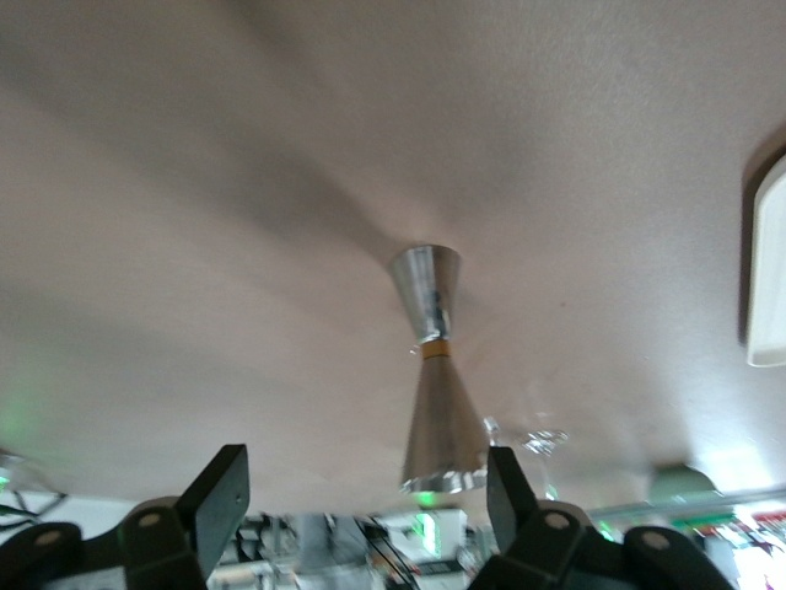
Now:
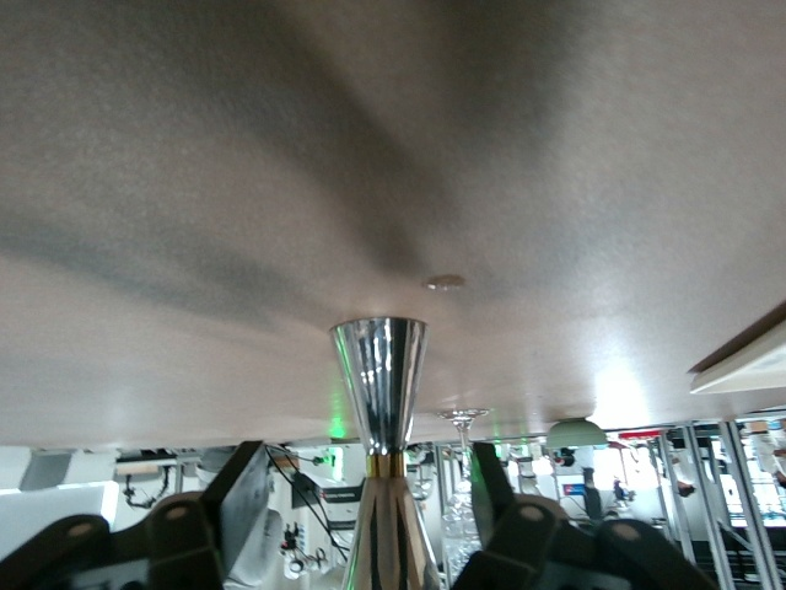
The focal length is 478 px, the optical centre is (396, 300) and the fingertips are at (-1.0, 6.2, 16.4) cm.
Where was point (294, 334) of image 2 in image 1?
[362, 277]
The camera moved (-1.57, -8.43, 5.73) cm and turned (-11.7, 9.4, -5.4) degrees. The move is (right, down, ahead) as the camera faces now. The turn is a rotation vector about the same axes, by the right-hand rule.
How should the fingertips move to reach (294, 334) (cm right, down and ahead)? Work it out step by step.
Same point in image 1: (362, 277)
Lens distortion: small
Corrected for the turn = (362, 277) rotated by (11.7, -9.4, 5.4) degrees = (286, 168)
Shift in y = 168 - 334 = -166 px
Pixels from centre = 168 - 300 = -132 px
Depth = (focal length · move down - pixels from centre · move ahead) / shift = (478 · (-8.43) - (-132) · 5.73) / (-166) = (-4029.54 - (-756.36)) / (-166) = -3273.18 / (-166) = 19.7 cm
Right of the camera = (x - centre x) · depth / focal length = (294 - 396) · 19.7 / 478 = -4.2 cm
Down from the camera = (y - centre y) · depth / focal length = (334 - 300) · 19.7 / 478 = 1.4 cm
From the fingertips = (right, down, depth) - fingertips = (-4.2, 1.4, 19.7) - (-1.0, 6.2, 16.4) = (-3.2, -4.8, 3.3) cm
Would the fingertips close on that exact spot? no
